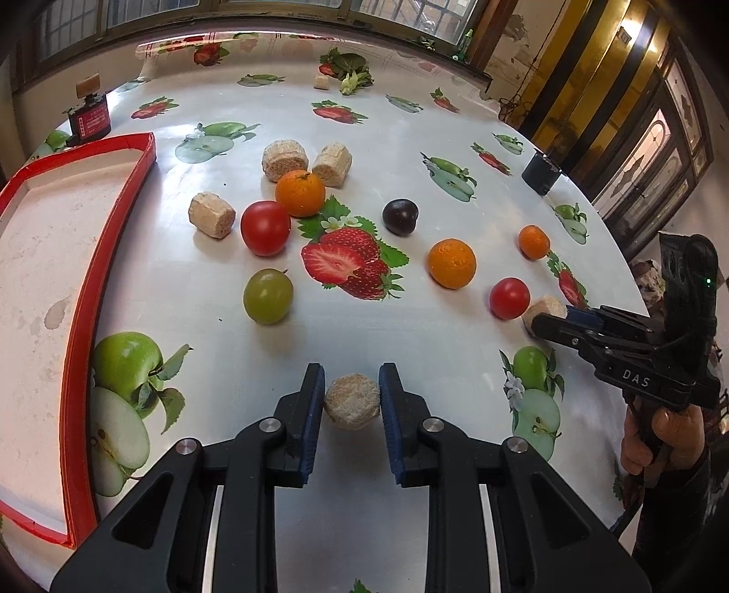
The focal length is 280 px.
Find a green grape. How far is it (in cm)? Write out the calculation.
Position in the image: (269, 289)
Endpoints: (259, 323), (276, 270)
Span in the image = √((276 − 259)² + (323 − 270)²) = 56 px
True span ≈ 2.8 cm
Distance = focal length × true span ÷ span in the image = 280 × 2.8 ÷ 56 = 14.0 cm
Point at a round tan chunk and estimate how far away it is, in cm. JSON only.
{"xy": [353, 396], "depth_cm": 10.9}
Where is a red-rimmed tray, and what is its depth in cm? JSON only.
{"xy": [132, 151], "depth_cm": 17.3}
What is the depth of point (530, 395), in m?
0.163
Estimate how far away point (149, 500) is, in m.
0.044
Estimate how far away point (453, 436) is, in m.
0.073
